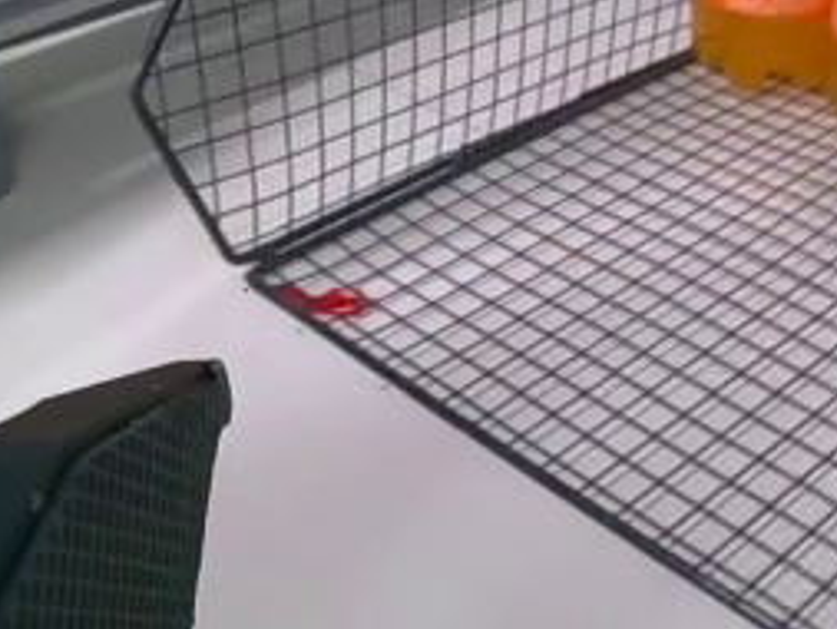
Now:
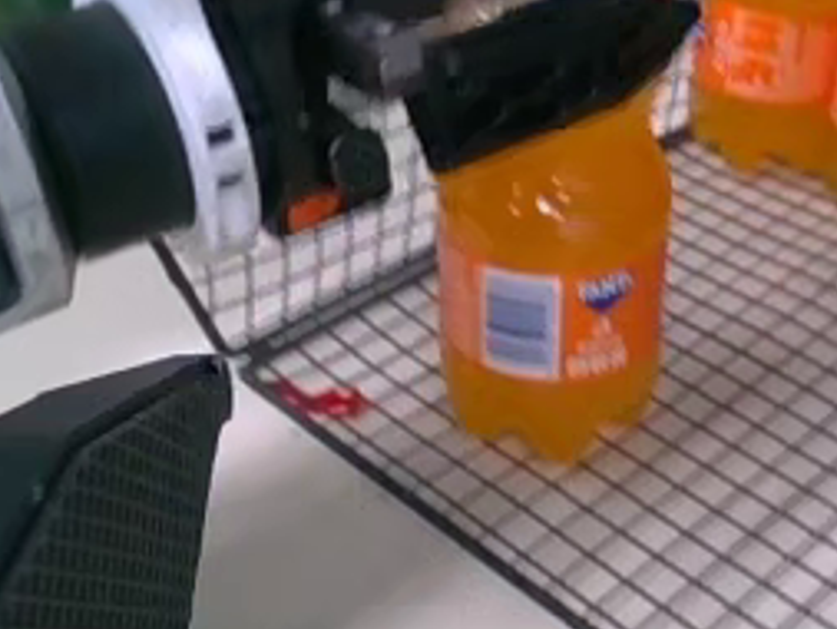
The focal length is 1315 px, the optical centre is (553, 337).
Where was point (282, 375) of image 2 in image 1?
[288, 279]
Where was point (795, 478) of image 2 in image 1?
[795, 363]
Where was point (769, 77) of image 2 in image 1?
out of view
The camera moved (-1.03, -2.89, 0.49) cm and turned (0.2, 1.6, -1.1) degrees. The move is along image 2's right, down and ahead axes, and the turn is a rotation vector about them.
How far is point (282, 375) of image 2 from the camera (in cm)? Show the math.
Same point in image 1: (288, 279)
Lens distortion: small
With the camera's turn undone = (288, 279) rotated by (-0.2, -1.6, 1.1) degrees = (251, 278)
Parallax in y = 278 - 375 = -97 px
Pixels from centre = 278 - 337 = -59 px
Depth = (focal length × move down - pixels from centre × move ahead) / parallax = (1315 × (-2.89) - (-59) × 0.49) / (-97) = (-3800.35 - (-28.91)) / (-97) = -3771.44 / (-97) = 38.9 cm
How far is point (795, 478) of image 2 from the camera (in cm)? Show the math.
Same point in image 1: (795, 363)
Lens distortion: small
With the camera's turn undone = (795, 363) rotated by (-0.2, -1.6, 1.1) degrees = (757, 372)
Parallax in y = 372 - 478 = -106 px
Pixels from centre = 372 - 337 = 35 px
Depth = (focal length × move down - pixels from centre × move ahead) / parallax = (1315 × (-2.89) - 35 × 0.49) / (-106) = (-3800.35 - 17.15) / (-106) = -3817.5 / (-106) = 36.0 cm
